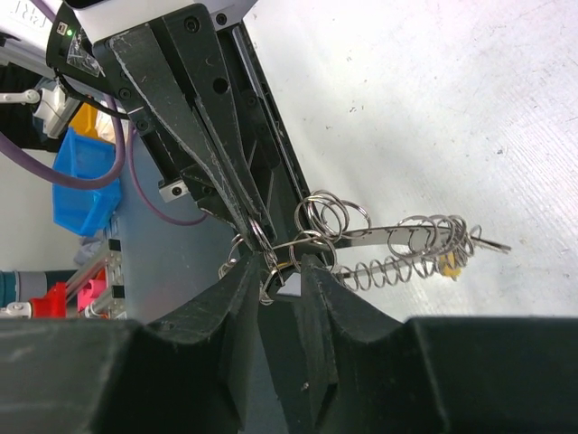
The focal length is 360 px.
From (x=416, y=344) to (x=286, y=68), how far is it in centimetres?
62.4

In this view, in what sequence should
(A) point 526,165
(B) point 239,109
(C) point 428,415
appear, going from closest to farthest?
1. (C) point 428,415
2. (B) point 239,109
3. (A) point 526,165

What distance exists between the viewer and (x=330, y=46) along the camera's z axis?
0.543 metres

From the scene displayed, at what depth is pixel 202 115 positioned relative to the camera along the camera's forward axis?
17.3 centimetres

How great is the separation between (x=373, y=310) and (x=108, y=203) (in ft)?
3.013

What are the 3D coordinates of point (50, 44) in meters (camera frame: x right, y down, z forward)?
(-0.154, -0.111, 0.228)

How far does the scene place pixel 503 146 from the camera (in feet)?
1.181

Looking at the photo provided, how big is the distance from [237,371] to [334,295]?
3.4 centimetres

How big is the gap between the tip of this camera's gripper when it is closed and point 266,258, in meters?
0.012

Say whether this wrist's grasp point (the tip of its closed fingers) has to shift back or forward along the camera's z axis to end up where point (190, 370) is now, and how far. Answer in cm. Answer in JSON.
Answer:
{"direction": "back", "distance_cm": 10.1}

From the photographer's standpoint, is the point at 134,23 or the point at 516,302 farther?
the point at 516,302

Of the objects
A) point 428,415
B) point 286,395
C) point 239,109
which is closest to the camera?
point 428,415

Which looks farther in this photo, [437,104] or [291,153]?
[291,153]

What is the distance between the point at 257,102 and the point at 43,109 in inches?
56.23

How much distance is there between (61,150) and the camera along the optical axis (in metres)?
0.945

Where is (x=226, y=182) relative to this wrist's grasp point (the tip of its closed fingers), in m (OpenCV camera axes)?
(-0.025, -0.034, 0.014)

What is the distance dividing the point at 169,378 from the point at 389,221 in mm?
407

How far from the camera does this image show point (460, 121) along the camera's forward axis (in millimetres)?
394

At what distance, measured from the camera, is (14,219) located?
7.370 feet

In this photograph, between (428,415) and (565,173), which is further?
(565,173)

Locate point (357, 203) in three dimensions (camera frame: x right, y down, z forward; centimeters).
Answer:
(9.0, -1.5, 45.9)

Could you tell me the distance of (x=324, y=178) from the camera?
50.2cm

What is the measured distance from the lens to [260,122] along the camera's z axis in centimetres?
21.6

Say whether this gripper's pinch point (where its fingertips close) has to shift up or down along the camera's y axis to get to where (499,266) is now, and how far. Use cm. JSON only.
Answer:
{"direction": "down", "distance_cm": 3.0}

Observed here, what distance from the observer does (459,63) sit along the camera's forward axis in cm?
40.7

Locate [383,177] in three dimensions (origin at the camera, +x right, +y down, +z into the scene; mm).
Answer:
(119, -47, 442)

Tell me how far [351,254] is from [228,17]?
0.323 m
